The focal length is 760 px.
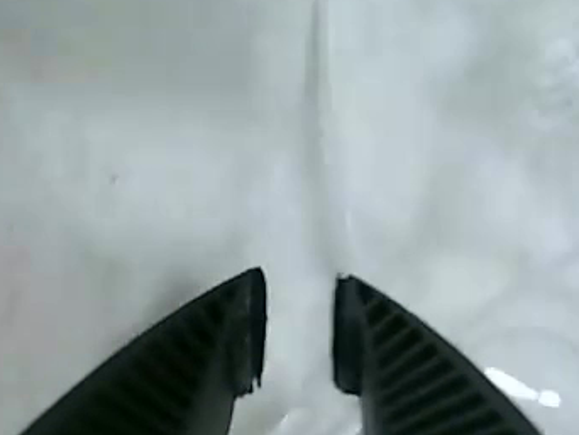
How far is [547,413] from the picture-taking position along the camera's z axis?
17.6cm

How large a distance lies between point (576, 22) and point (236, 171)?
0.07 meters

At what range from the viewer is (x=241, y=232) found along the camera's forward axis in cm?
15.9

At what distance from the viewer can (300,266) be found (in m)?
0.16

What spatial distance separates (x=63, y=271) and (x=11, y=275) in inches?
0.46

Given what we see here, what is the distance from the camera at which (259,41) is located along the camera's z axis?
14.2 centimetres

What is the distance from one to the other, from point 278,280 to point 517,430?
0.245 ft

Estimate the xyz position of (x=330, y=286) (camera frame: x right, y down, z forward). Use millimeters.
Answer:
(9, 15, 164)

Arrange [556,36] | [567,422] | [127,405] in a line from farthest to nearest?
1. [567,422]
2. [556,36]
3. [127,405]

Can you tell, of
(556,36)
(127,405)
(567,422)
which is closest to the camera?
(127,405)

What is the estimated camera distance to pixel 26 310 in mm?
172

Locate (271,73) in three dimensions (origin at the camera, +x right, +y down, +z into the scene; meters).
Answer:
(-0.003, -0.027, 0.144)

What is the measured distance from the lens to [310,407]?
179mm

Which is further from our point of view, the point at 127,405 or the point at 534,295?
the point at 534,295

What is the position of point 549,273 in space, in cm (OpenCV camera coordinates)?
(5.5, 1.2, 16.0)

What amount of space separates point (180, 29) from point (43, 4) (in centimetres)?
2.5

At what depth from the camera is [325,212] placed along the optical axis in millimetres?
156

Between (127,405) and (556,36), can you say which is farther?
(556,36)

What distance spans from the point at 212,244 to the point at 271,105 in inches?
1.29

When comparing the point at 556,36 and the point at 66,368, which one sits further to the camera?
the point at 66,368

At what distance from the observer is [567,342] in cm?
16.7

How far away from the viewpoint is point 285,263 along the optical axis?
0.16m

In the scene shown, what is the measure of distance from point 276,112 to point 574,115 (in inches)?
2.24
